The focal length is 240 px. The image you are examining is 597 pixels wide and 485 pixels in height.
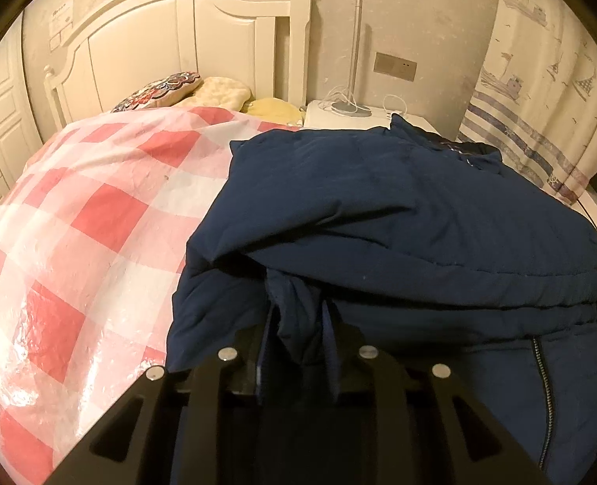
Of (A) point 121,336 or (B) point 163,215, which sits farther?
(B) point 163,215

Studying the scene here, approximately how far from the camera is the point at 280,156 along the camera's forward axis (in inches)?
6.34

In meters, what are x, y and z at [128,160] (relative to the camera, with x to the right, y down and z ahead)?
(-0.173, -0.085, 0.193)

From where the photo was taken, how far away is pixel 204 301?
4.64 inches

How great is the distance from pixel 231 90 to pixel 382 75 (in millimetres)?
585

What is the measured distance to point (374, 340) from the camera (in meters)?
0.107

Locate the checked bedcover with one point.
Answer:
(81,226)

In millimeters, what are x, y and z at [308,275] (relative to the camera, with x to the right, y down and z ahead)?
(4, 15, 107)

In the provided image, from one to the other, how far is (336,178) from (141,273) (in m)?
0.148

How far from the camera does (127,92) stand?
30.62 inches

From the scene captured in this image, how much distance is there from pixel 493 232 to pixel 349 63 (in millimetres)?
938

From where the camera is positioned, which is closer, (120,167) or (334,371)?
(334,371)

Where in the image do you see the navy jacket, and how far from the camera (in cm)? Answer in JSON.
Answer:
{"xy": [395, 210], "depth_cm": 10.9}

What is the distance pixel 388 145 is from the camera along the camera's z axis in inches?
5.93

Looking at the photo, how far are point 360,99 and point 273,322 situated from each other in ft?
3.332

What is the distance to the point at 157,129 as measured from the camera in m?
0.232

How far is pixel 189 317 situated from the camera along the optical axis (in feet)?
0.373

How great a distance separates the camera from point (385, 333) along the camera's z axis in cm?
10.7

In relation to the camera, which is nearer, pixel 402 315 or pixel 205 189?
pixel 402 315
